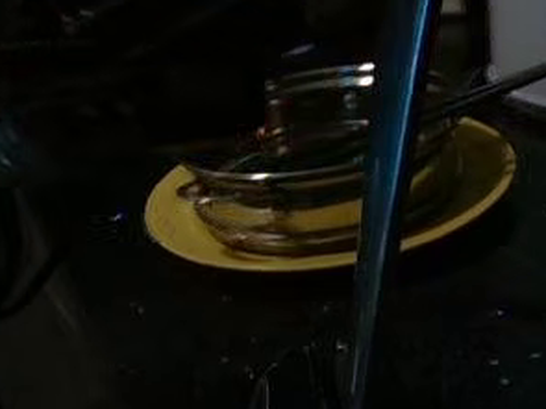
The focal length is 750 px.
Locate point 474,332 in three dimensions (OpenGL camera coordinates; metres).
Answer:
(0.087, -0.056, -0.318)

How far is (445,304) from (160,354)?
0.445 ft

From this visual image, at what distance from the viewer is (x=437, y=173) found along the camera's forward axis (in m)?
0.391

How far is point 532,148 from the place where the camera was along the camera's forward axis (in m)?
0.470

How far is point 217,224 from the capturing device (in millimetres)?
399

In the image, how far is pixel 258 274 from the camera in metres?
0.394

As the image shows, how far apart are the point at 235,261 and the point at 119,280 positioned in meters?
0.083

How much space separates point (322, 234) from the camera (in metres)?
0.371

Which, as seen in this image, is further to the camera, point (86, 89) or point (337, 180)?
point (337, 180)

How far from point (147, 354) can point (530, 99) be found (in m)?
0.312

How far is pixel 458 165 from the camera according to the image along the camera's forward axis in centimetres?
41.4

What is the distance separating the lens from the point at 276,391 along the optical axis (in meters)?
0.084

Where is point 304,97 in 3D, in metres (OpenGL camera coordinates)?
(0.020, 0.068, -0.487)

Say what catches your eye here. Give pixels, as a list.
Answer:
- handle (397, 126)

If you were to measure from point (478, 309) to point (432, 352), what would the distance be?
0.119 feet

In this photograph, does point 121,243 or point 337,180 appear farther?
point 121,243

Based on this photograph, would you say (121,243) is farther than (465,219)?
Yes

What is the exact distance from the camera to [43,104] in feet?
0.521
